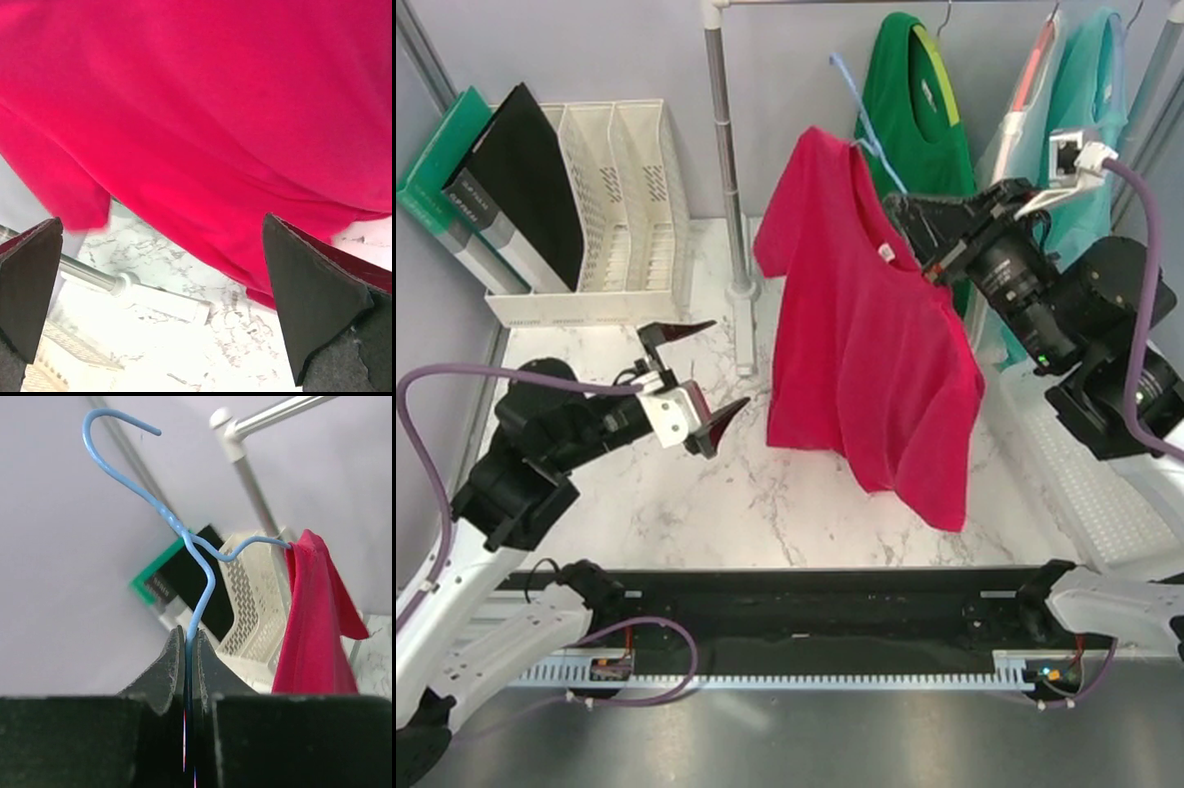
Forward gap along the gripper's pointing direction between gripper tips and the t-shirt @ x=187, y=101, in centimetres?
approximately 16.3 cm

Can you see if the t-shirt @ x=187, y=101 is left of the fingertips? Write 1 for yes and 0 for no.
0

